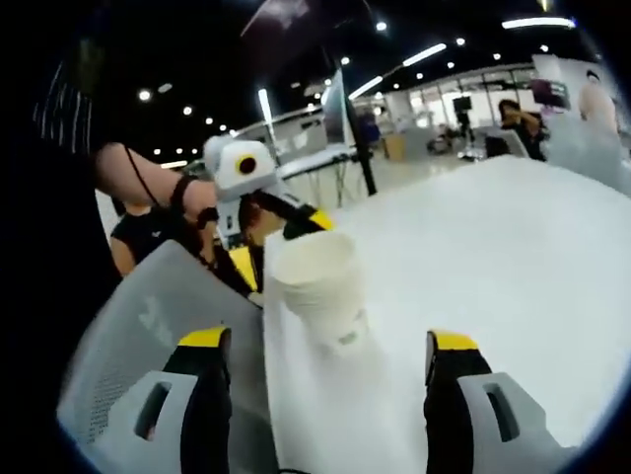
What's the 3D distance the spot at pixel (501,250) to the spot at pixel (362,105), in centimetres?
~595.2 cm.
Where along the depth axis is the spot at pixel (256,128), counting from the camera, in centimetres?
~519.5 cm.
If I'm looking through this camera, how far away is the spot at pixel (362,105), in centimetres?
~483.1 cm.
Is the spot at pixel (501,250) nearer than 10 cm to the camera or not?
No.
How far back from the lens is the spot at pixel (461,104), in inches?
~117.7 in.
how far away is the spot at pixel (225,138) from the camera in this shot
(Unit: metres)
~0.226 m.
